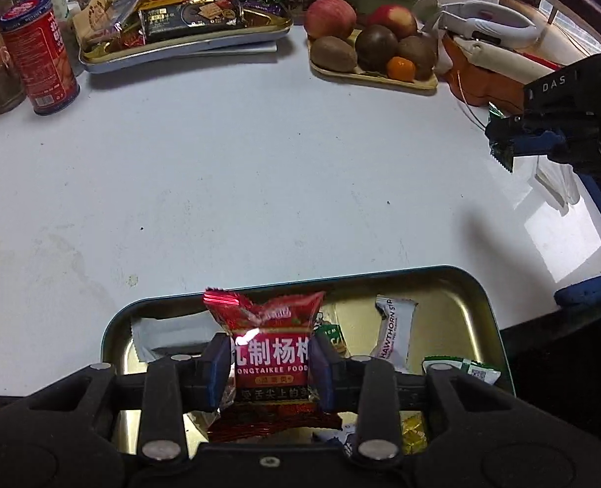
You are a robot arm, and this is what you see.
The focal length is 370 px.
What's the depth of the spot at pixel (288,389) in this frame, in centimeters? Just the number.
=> 14
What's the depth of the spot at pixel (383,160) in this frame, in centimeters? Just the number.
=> 39
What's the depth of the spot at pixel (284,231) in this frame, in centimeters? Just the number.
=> 33
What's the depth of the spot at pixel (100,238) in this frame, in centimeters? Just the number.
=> 31
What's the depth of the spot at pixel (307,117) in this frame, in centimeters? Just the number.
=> 42
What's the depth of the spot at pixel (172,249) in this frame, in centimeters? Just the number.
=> 31
